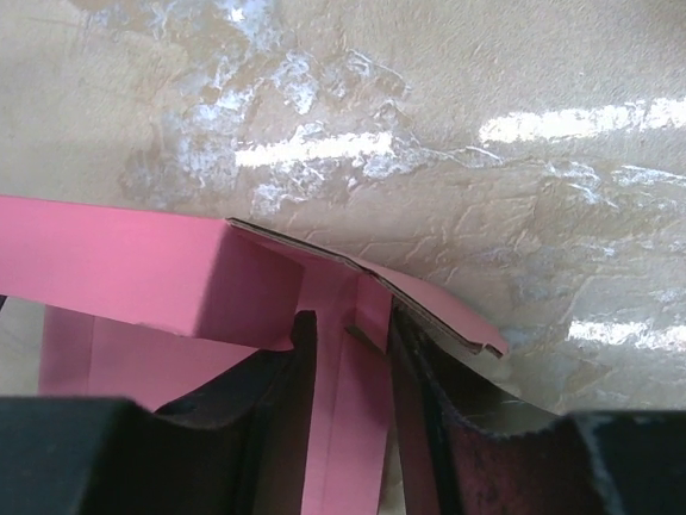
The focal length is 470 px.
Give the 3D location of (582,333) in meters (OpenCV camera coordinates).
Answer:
(0.072, 0.023, 0.138)

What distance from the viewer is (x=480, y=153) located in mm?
144

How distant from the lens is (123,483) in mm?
34

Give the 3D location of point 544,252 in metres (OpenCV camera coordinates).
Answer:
(0.061, -0.002, 0.140)

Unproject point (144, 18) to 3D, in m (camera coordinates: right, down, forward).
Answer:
(-0.078, -0.094, 0.186)

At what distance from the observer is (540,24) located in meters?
0.134

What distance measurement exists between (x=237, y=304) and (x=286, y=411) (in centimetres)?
2.4

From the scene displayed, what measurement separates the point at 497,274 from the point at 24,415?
0.438 ft

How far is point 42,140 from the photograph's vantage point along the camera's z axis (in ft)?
0.704

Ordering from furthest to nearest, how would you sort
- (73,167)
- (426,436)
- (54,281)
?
(73,167), (54,281), (426,436)

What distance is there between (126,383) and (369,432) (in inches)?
4.41

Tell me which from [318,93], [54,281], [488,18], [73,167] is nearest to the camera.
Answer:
[54,281]

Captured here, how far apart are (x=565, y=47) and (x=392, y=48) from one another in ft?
0.170

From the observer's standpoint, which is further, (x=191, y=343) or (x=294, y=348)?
(x=191, y=343)

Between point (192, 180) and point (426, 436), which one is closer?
point (426, 436)

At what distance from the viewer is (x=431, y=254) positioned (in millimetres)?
153

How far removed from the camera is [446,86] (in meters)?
0.146

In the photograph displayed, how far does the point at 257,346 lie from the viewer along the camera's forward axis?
10.7 cm

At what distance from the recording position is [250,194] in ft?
0.579

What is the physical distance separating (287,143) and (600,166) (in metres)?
0.102

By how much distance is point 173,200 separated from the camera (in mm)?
191

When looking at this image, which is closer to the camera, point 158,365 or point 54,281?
point 54,281

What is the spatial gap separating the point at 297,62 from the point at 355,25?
0.024 metres
